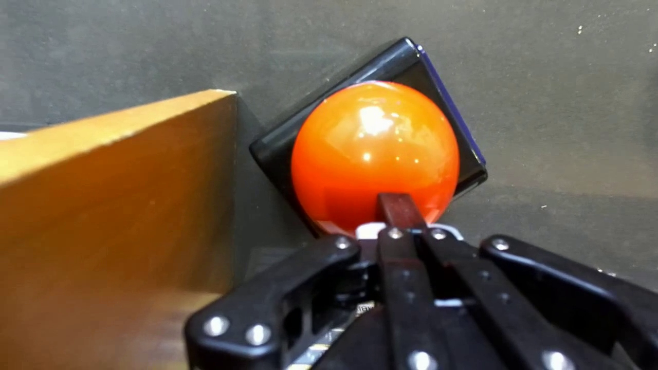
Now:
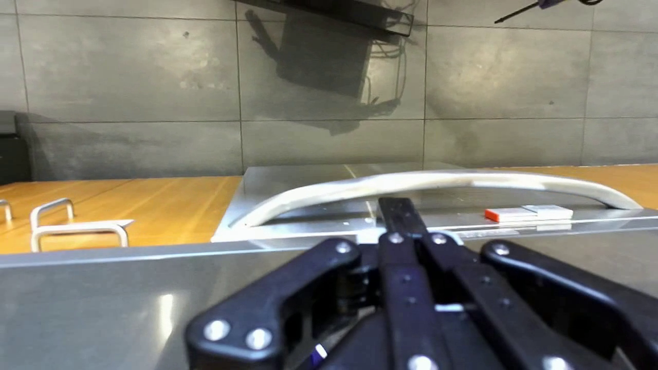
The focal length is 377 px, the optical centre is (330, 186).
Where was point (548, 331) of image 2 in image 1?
on the gripper
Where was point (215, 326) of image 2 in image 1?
on the gripper
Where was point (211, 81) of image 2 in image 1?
out of view
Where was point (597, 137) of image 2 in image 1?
out of view
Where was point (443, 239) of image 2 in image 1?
on the gripper
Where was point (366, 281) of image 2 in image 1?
on the gripper
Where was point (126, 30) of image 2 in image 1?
out of view
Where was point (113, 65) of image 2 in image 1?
out of view
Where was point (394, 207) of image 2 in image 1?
on the gripper
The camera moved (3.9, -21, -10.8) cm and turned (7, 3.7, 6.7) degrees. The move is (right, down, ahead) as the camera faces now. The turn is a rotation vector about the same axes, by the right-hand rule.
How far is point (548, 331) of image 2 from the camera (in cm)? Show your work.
Match in image 1: it moves with the camera, so can't triangulate
Estimated depth ~ 7.7 cm
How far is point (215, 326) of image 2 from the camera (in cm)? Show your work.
Match in image 1: it moves with the camera, so can't triangulate
Estimated depth ~ 8.7 cm
